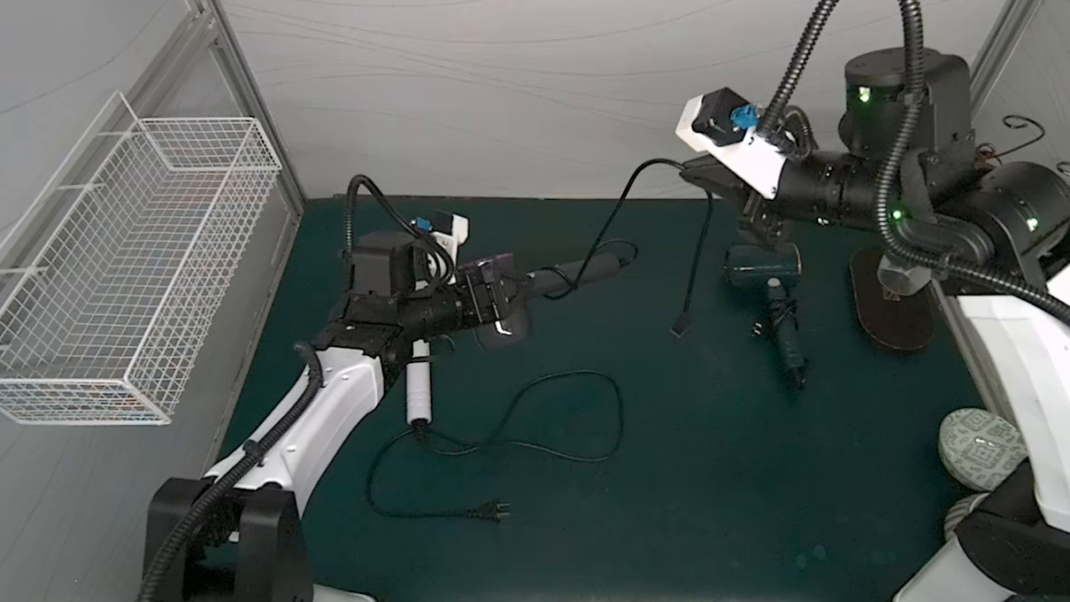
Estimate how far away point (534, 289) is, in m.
0.84
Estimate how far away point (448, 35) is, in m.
1.01
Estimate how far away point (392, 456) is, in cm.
91.9
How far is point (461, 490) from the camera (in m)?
0.90
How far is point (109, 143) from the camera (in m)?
0.75
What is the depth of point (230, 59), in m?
0.99
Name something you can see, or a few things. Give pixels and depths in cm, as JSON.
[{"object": "grey dryer black cord", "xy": [801, 460], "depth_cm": 91.7}, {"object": "green hair dryer", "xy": [797, 354], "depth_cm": 99.1}, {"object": "white dryer black cord", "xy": [500, 523], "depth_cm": 85.6}]
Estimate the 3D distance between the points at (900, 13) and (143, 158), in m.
0.83
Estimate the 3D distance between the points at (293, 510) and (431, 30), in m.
0.79
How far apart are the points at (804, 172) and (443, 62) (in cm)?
72.5
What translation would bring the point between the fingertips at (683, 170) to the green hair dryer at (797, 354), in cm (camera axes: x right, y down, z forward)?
23.7, 22.4, 40.6
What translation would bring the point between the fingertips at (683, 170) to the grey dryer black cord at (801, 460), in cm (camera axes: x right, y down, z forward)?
21.8, 36.4, 33.2
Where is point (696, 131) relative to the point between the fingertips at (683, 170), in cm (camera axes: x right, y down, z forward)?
-1.0, -1.1, -12.0
